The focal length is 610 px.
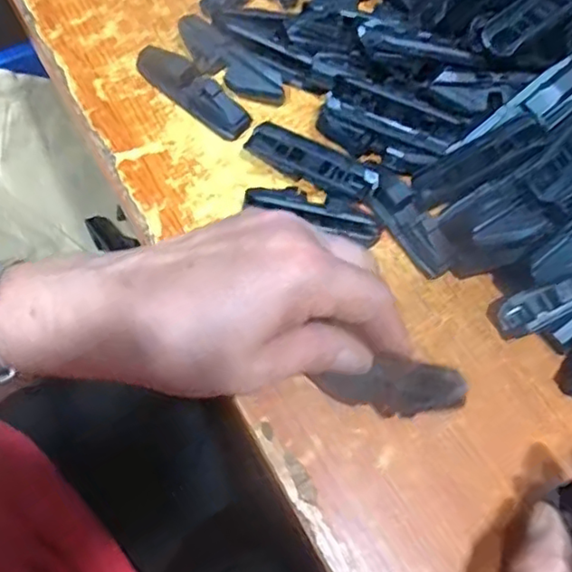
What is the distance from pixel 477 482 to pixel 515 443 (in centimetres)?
2.8

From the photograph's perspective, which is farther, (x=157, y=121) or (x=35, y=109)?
(x=35, y=109)

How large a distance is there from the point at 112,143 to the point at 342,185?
5.04 inches

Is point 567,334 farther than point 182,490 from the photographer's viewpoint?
No

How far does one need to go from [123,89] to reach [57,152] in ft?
1.433

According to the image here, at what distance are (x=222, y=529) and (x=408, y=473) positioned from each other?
244mm

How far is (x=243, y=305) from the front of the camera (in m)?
0.222

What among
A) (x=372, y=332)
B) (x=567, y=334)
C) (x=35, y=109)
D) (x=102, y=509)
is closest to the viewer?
(x=372, y=332)

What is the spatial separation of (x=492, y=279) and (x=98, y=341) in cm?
21.3

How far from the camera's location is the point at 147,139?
1.110ft

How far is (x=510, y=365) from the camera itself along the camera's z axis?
316 millimetres

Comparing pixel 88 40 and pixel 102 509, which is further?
pixel 102 509

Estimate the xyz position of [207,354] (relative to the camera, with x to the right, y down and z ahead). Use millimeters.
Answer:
(-28, 25, 221)

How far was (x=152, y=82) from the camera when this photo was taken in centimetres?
34.9

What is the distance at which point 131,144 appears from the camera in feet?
1.104

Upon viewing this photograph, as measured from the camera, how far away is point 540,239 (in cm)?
30.7

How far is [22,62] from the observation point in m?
0.690

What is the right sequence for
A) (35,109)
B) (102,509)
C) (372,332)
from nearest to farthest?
1. (372,332)
2. (102,509)
3. (35,109)

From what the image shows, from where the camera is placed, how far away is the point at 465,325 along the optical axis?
0.321 meters

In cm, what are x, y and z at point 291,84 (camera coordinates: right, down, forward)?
(0.3, -11.8, 36.0)

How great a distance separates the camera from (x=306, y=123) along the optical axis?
1.165 ft

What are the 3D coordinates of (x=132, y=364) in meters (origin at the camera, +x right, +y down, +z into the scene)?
(-0.055, 0.028, 0.221)

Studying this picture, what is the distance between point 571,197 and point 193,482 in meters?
0.349
